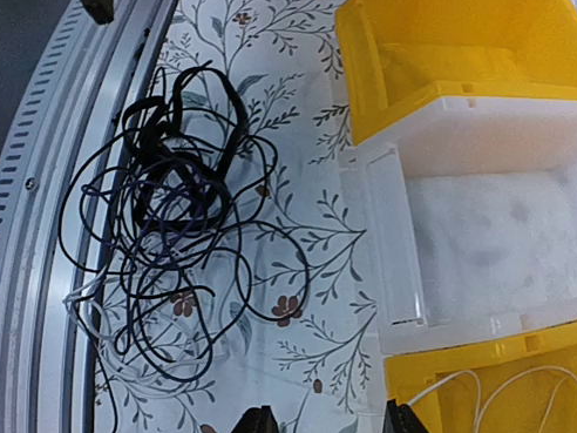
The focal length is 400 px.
the spot at (x=263, y=386) depth ... 22 cm
the spot at (x=113, y=261) distance from viewpoint ... 25 cm
larger camera distance the spot at (x=65, y=159) or the spot at (x=319, y=417) ... The spot at (x=65, y=159)
lens-to-spot at (x=404, y=394) distance ... 18 cm
